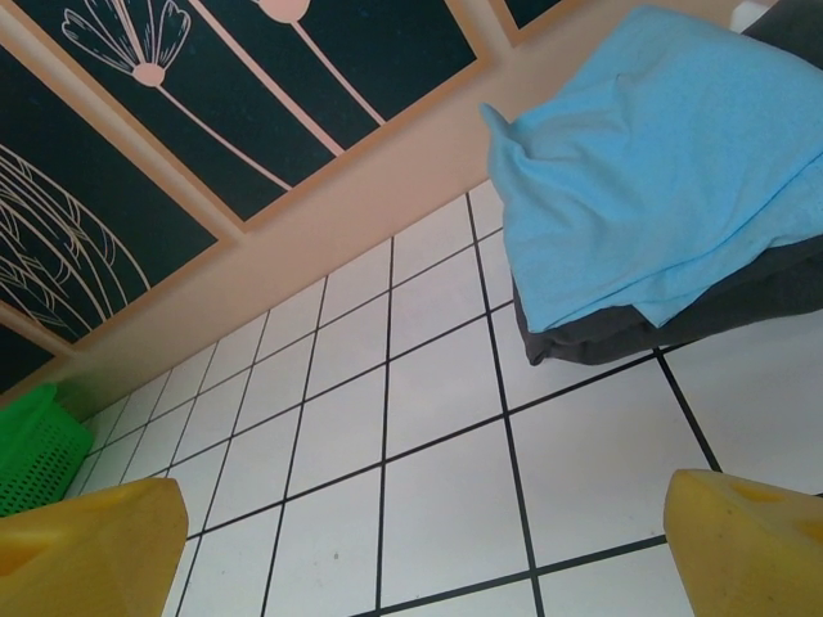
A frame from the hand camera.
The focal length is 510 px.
Need to align with the light blue shirt near 655,167: what's my horizontal and vertical correction, in cm? Tell me briefly. -> Approximately 14.4 cm to the right and 1.6 cm up.
How far should the hand move laterally to line up with the dark grey shirt near 733,301, in cm? Tell me briefly. -> 16.5 cm to the right or so.
How far must the jaws travel forward to reach the level of the dark grey shirt near 733,301, in cm? Tell me briefly. -> Estimated 17.1 cm.
How far ahead along the tool axis is the light blue shirt near 655,167 from the TCP, in cm? Tell me briefly. -> 24.4 cm ahead.
